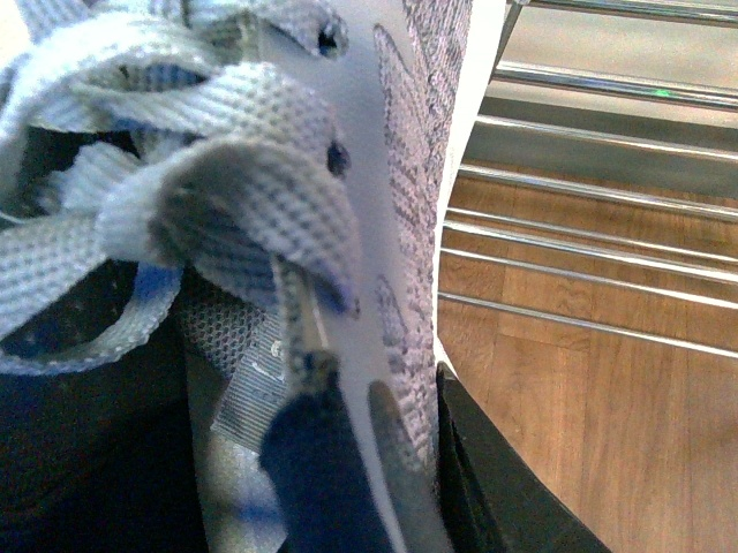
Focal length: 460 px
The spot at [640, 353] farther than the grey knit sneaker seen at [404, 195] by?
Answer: around 49.2 centimeters
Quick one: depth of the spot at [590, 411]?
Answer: around 54.6 centimeters
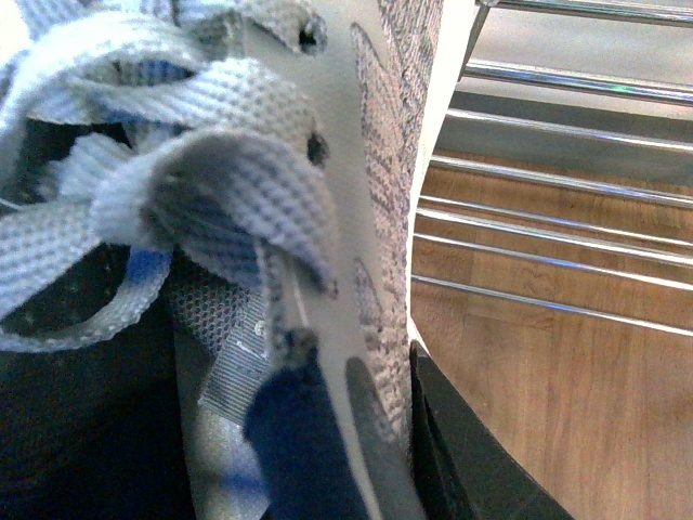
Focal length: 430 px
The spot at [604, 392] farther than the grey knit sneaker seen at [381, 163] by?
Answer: around 46.1 centimeters
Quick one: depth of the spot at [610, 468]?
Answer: around 50.5 centimeters
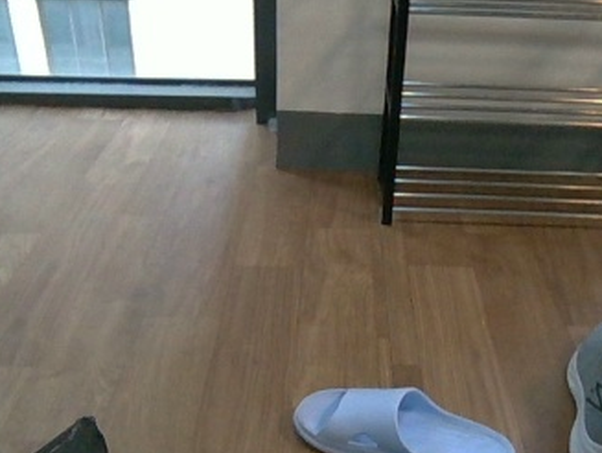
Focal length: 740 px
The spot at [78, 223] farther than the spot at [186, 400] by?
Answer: around 41.0 centimeters
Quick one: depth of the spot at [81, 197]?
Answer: around 134.6 centimeters
